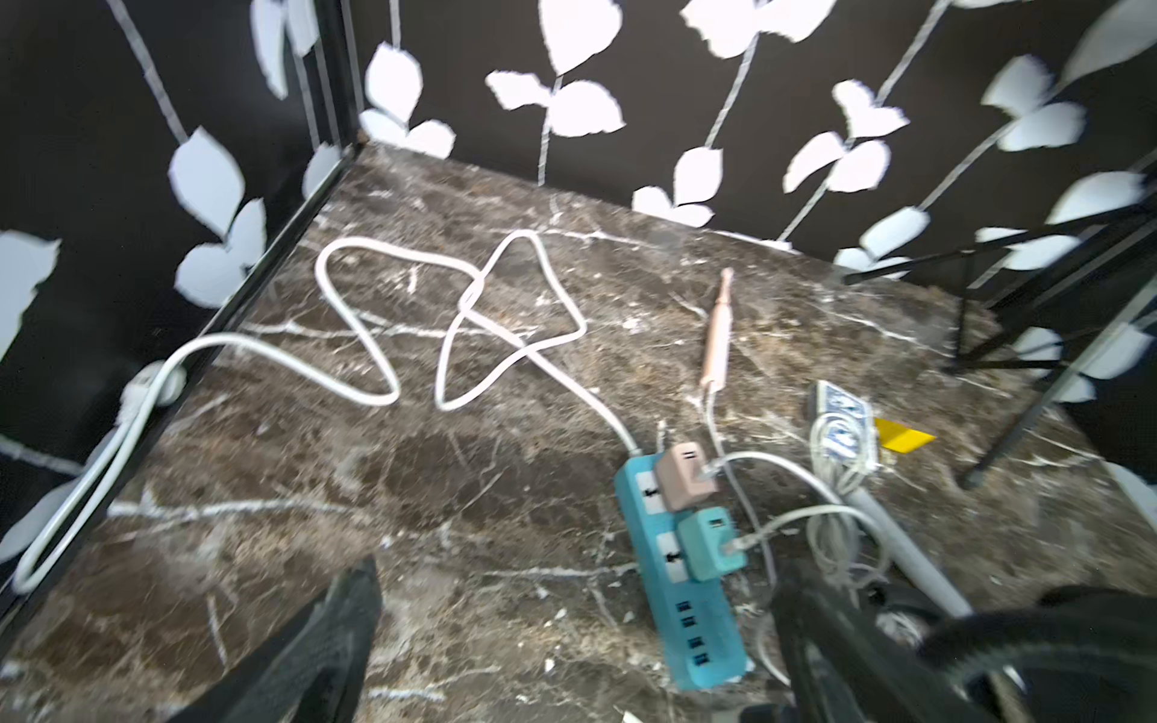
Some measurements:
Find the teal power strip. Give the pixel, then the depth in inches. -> (690, 625), 12 in
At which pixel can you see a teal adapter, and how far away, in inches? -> (714, 544), 11 in
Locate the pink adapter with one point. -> (687, 476)
